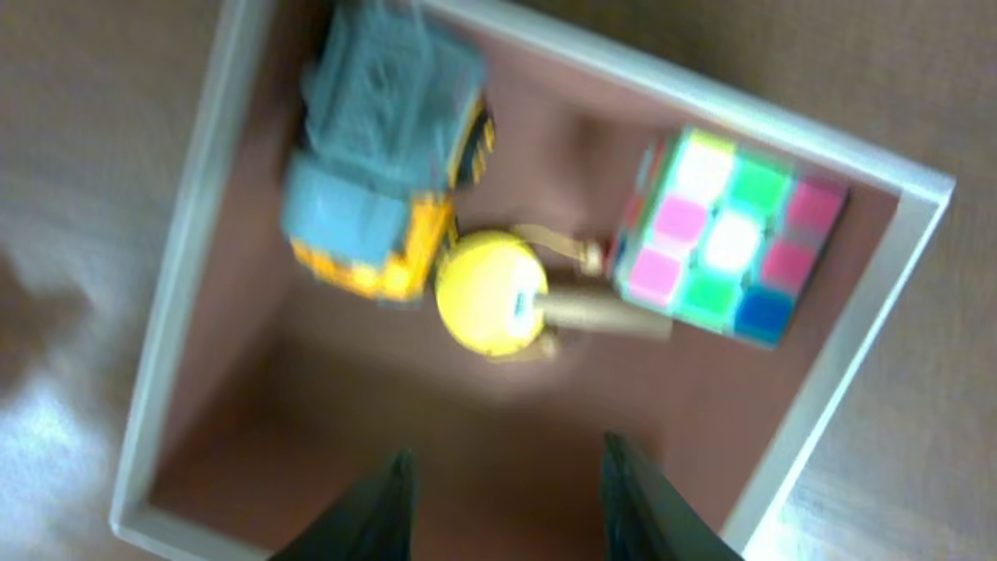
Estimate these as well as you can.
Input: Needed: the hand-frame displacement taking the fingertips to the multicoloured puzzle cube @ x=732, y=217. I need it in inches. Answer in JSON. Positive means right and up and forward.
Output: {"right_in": 3.0, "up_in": 0.8, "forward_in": 3.4}
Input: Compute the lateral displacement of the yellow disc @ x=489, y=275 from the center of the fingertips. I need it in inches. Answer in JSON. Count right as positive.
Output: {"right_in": -0.1}
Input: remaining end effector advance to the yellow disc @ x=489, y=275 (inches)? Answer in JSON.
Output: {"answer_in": 5.2}
